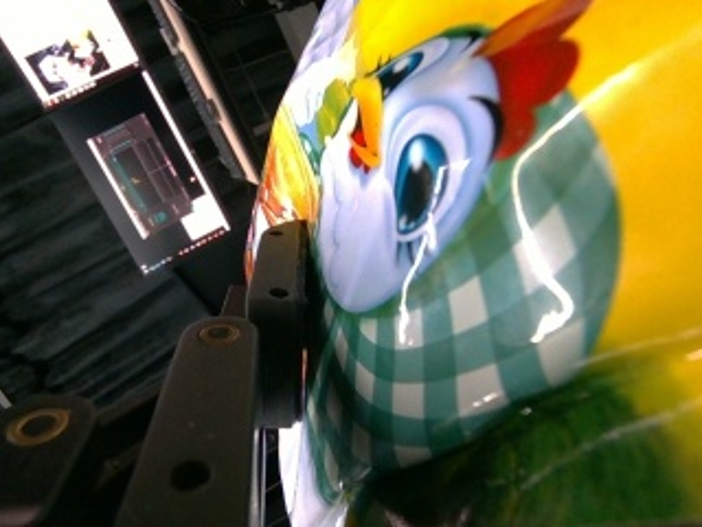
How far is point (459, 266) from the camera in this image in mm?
68

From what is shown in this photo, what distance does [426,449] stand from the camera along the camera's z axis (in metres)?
0.071

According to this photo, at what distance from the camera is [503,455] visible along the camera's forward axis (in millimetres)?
63

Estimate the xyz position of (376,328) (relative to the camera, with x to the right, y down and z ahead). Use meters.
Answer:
(0.004, 0.011, 0.080)

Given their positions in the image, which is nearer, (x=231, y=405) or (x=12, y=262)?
(x=231, y=405)

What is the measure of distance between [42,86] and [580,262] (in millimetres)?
1956

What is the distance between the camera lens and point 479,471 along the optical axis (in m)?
0.065

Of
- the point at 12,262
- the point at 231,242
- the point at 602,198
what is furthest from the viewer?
the point at 12,262

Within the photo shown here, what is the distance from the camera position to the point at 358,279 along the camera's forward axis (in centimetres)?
8.6

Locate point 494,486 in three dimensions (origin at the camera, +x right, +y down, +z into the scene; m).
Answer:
(0.018, 0.029, 0.062)

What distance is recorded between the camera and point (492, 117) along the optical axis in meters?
0.064

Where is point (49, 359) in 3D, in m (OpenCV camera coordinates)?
(-1.468, 0.465, 2.219)

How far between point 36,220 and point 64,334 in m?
0.562

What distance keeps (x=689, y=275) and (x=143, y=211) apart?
1874 millimetres

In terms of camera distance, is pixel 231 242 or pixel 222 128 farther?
pixel 231 242

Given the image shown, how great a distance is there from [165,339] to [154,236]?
2.737ft

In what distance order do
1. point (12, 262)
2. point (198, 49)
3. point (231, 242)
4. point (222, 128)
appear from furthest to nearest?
1. point (12, 262)
2. point (231, 242)
3. point (222, 128)
4. point (198, 49)

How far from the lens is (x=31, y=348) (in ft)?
7.153

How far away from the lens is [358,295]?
85 mm

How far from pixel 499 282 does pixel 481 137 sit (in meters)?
0.020

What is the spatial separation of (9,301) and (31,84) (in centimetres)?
108.9

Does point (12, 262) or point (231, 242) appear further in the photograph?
point (12, 262)

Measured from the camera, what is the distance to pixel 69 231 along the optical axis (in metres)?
2.146
